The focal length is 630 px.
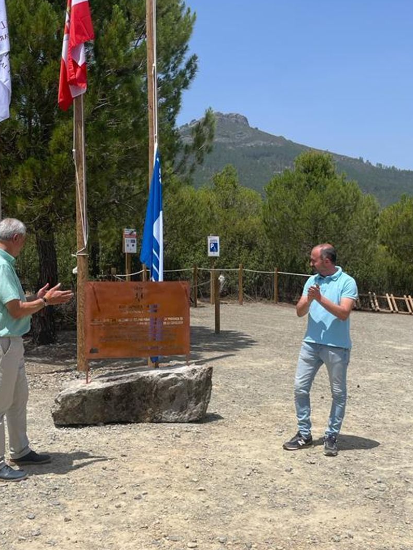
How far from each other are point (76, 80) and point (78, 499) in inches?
220

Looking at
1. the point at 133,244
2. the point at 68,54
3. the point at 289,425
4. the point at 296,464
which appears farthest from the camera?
the point at 133,244

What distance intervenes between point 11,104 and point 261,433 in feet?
21.5

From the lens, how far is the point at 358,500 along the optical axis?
433cm

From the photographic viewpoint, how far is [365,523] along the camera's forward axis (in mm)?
3968

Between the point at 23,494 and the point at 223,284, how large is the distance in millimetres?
20774

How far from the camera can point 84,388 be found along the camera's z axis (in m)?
6.07

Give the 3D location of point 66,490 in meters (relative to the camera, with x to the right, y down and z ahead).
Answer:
(-0.98, 1.52, 4.41)

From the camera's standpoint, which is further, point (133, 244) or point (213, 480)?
point (133, 244)

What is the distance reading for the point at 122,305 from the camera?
6.78 meters

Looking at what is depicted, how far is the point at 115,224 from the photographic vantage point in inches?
465

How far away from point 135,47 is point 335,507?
8.56 m

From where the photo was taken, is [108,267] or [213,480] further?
[108,267]

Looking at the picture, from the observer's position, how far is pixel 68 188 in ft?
31.9

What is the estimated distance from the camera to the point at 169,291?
7.01m

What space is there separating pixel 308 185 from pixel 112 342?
20715 mm

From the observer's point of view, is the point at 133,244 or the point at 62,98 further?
the point at 133,244

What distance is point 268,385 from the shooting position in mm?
8220

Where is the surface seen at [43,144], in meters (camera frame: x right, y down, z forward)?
(-2.56, -2.06, 9.87)

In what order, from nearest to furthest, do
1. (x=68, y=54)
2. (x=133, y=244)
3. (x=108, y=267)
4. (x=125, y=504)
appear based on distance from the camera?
(x=125, y=504) < (x=68, y=54) < (x=133, y=244) < (x=108, y=267)

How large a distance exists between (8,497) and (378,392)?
5185 mm

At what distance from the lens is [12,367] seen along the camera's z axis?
4.39 metres

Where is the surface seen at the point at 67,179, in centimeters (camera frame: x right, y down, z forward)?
(-214, -146, 961)
